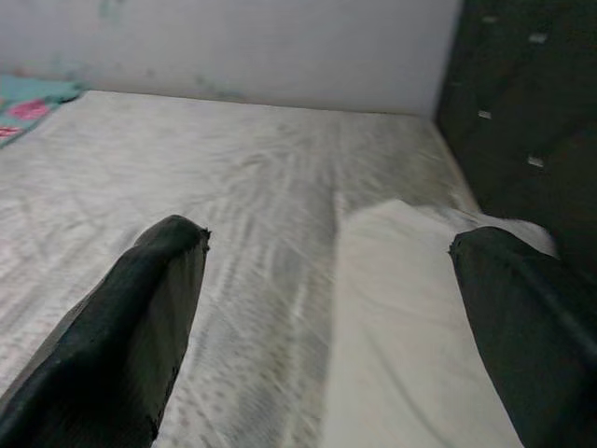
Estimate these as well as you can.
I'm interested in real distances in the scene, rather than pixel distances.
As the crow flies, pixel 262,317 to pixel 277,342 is 2.0 in.
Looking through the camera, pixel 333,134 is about 45.5 in away.
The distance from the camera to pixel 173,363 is 3.2 in.
